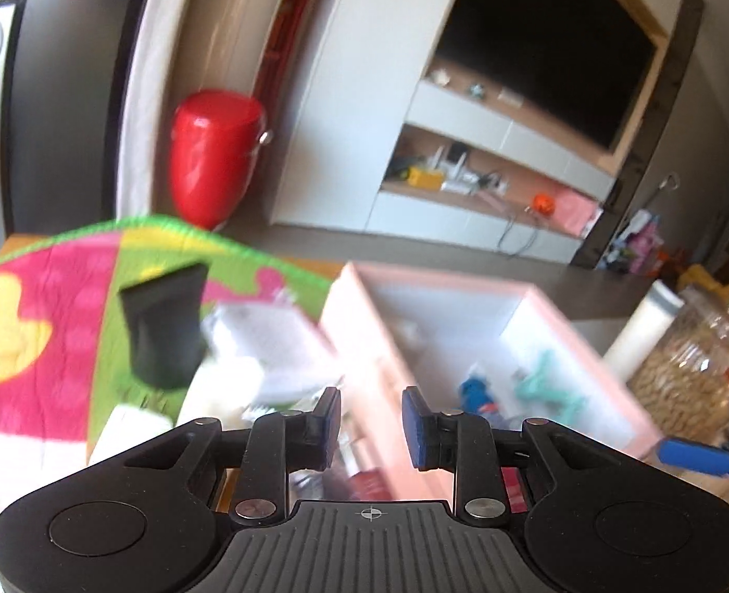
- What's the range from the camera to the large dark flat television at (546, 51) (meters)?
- 1.631m
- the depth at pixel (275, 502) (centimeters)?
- 6.2cm
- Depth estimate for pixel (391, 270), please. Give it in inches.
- 11.3in
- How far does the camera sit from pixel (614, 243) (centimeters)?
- 286.2cm
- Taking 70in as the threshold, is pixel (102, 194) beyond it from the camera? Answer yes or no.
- no
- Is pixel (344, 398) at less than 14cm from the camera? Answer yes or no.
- no
